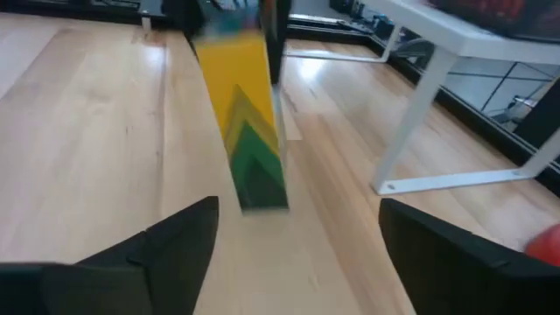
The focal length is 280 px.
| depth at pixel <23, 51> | 12.8in |
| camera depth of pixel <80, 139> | 9.2in |
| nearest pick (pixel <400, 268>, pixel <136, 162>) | pixel <400, 268> |
